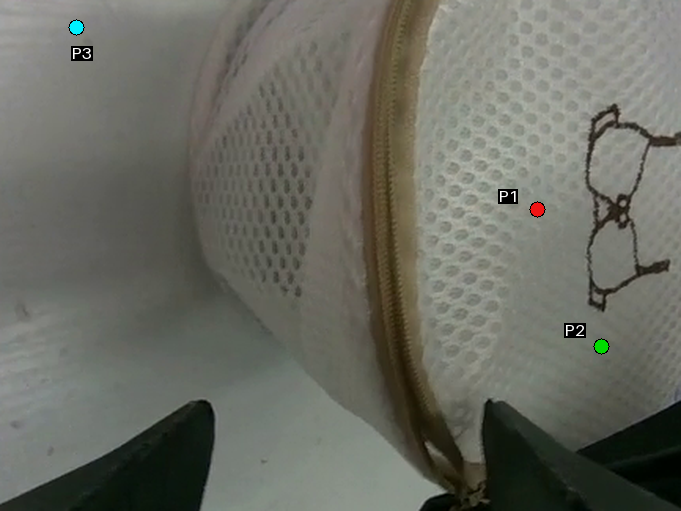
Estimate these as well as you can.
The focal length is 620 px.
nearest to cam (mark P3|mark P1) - mark P1
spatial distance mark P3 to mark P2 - 19 cm
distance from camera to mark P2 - 17 cm
